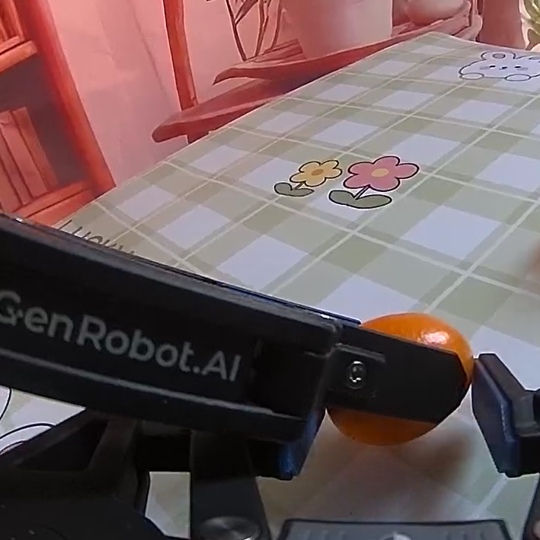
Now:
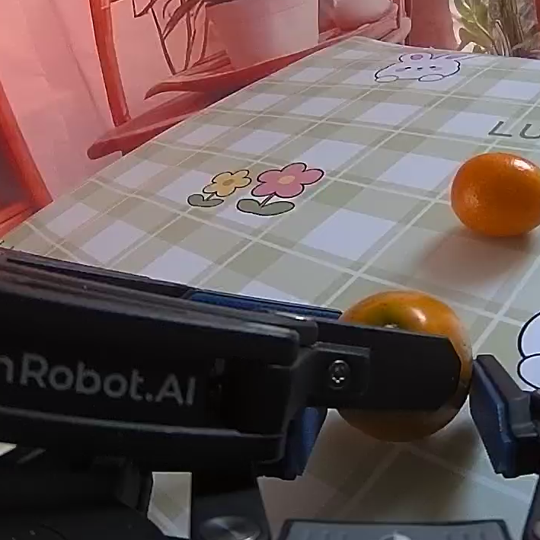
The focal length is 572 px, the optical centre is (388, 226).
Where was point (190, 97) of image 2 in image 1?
[260, 85]
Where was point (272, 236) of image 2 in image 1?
[370, 230]
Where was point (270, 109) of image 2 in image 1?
[353, 100]
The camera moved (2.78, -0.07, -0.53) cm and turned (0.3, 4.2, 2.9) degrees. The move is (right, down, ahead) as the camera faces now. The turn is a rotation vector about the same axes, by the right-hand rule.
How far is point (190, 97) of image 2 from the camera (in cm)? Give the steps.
In image 1: (260, 85)
Lens distortion: too large to triangulate
Depth: about 59.8 cm
